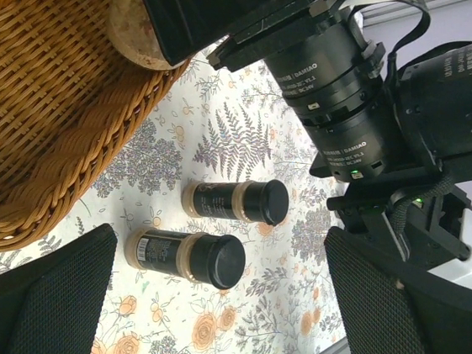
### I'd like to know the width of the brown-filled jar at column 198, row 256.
Roughly 33 millimeters.

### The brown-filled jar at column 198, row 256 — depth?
Roughly 266 millimeters.

